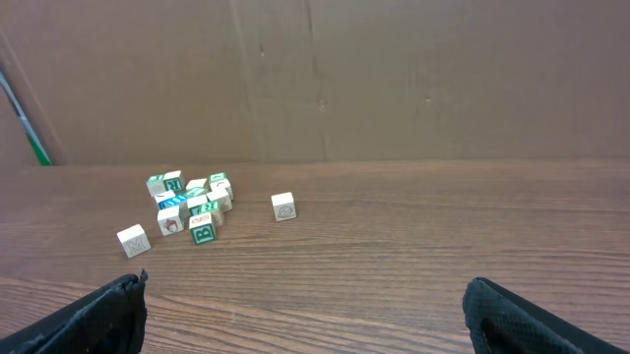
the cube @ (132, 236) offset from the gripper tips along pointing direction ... 29 centimetres
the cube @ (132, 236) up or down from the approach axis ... Down
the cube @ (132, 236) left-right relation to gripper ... Left
